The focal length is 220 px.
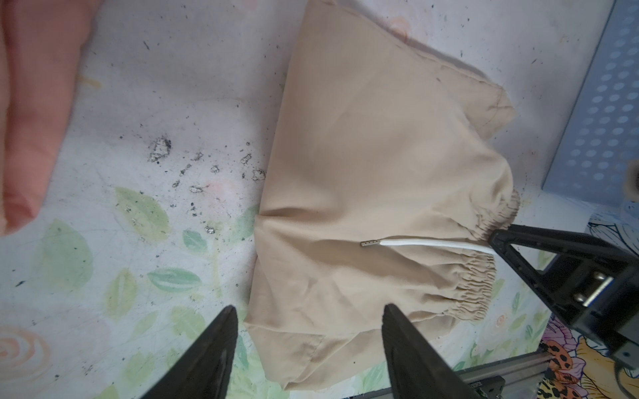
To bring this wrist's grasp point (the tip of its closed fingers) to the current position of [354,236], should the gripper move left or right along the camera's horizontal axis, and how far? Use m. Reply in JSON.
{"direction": "right", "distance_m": 0.037}

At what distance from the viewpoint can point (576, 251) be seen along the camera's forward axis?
0.180 metres

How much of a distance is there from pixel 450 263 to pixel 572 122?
31.8cm

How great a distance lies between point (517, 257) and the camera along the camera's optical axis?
201 mm

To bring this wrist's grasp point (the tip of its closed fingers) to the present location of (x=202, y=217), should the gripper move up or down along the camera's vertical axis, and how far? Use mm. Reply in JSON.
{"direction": "up", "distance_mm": 32}

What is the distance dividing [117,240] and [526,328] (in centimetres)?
67.2

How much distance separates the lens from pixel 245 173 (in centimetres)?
18.0

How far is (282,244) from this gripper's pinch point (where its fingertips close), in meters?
0.078

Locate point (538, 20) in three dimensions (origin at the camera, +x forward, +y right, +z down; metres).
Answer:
(0.274, 0.279, -0.197)

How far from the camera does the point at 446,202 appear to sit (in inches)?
8.08

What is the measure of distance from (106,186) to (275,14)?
163mm

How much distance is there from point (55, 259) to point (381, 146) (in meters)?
0.233

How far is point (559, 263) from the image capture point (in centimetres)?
20.1

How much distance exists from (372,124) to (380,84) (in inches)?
1.01

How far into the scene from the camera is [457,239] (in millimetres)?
227

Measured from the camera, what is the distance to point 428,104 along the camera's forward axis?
169 millimetres

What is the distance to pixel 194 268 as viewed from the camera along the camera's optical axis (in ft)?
0.594

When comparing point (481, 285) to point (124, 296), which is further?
point (481, 285)

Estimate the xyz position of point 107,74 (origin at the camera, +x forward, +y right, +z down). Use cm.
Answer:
(13.8, -12.5, -6.8)

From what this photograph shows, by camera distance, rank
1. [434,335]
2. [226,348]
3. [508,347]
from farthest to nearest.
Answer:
[508,347]
[434,335]
[226,348]

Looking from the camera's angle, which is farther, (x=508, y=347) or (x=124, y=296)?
(x=508, y=347)

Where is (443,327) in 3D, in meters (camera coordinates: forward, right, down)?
(0.273, 0.161, 0.154)

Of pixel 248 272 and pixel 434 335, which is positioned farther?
pixel 434 335

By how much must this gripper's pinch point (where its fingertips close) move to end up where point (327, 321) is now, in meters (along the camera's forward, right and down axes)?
(0.099, 0.014, 0.053)

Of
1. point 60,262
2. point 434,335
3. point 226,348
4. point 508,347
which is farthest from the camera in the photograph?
point 508,347

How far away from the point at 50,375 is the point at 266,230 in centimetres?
18.1

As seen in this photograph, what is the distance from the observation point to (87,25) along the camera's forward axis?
0.126m
